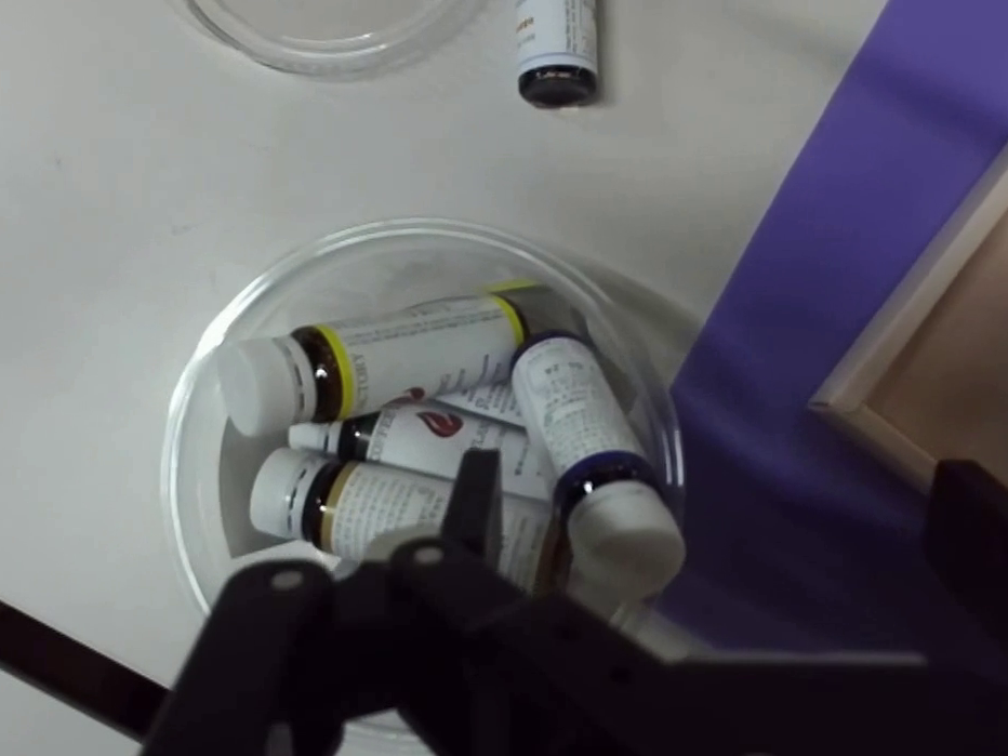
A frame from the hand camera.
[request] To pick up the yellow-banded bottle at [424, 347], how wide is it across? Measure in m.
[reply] That'd be about 0.02 m.
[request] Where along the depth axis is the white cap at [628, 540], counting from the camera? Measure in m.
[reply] Depth: 0.16 m.
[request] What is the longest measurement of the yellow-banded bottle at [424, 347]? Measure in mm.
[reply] 78 mm end to end.
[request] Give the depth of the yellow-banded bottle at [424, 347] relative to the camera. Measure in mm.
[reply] Maybe 196 mm.
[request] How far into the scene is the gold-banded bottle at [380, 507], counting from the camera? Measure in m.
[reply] That's 0.19 m.
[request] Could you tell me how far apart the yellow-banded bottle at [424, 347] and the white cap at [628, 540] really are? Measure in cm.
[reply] My estimate is 7 cm.
